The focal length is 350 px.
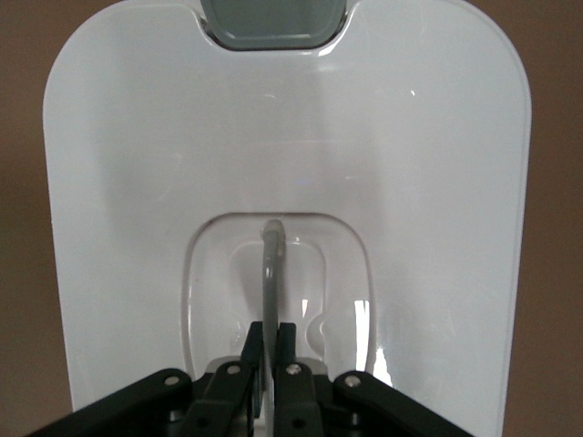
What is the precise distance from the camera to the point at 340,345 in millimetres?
174

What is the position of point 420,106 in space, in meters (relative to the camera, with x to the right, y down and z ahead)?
(0.054, -0.050, 0.152)

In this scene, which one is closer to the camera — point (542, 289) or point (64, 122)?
point (64, 122)

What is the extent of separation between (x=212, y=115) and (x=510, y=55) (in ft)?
0.43

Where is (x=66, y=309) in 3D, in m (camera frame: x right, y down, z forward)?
(-0.118, 0.045, 0.182)

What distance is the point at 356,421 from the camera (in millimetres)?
106

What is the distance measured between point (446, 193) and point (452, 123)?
3.0 cm

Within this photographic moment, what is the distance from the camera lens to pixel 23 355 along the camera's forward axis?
1.455 feet

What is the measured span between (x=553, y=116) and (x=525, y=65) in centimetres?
5.6

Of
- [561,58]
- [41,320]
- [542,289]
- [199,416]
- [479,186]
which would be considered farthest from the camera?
[41,320]

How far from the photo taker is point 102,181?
0.17 meters

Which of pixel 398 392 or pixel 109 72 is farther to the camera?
pixel 109 72

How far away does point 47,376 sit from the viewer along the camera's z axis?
44.3cm

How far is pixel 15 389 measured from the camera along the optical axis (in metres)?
0.45

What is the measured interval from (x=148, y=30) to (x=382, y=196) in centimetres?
12.8

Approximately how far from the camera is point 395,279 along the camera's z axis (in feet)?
0.54

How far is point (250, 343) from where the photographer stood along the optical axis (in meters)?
0.14

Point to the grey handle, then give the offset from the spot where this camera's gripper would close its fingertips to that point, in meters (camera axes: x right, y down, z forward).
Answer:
(270,273), offset (-0.001, -0.039, -0.002)
